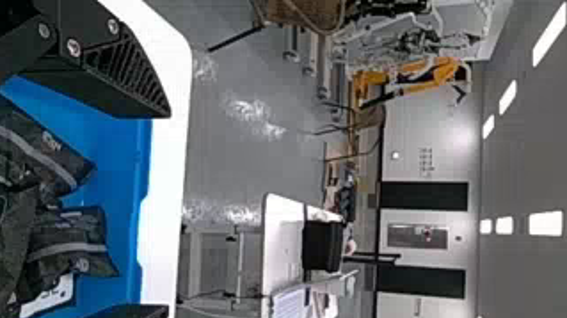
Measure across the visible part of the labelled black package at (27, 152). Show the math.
Real span ~ 6.5 cm
Endpoints: (6, 181), (46, 128)
Span in pixels = sqrt((46 - 6)**2 + (181 - 128)**2) = 66 px
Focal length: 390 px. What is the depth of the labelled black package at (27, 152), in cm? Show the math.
Distance = focal length * real span / span in pixels = 390 * 6.5 / 66 = 38.4 cm
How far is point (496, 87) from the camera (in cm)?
828.3
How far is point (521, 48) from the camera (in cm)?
637.6
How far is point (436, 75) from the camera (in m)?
5.87
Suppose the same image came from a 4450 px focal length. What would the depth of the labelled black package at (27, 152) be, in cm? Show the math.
Distance = focal length * real span / span in pixels = 4450 * 6.5 / 66 = 438.3 cm
